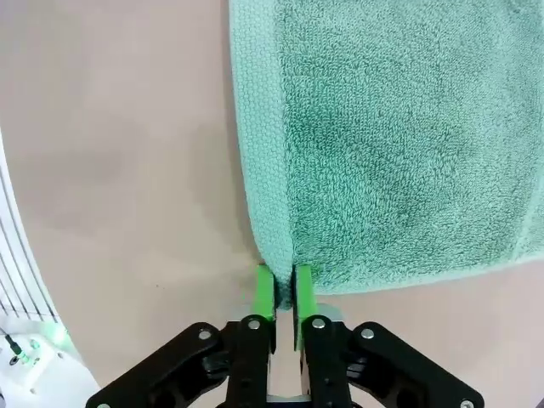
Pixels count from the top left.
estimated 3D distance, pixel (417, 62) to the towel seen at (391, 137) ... 3.7cm.
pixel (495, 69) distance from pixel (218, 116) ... 14.0cm.
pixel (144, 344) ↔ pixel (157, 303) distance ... 4.0cm.
